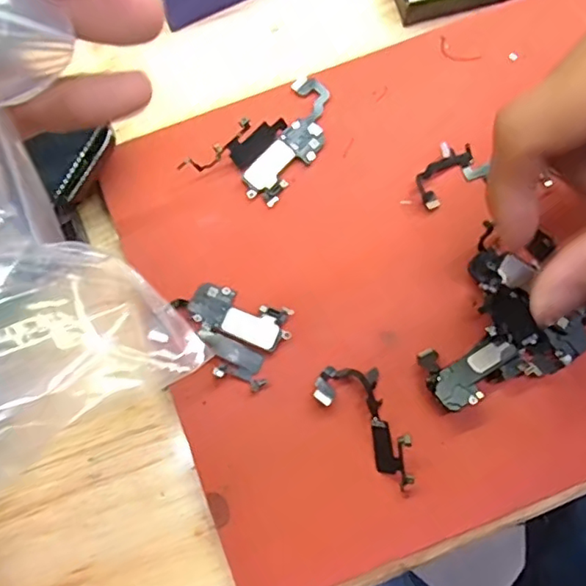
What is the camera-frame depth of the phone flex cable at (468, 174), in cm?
23.7
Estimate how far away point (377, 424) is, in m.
0.209
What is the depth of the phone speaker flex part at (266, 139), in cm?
23.8
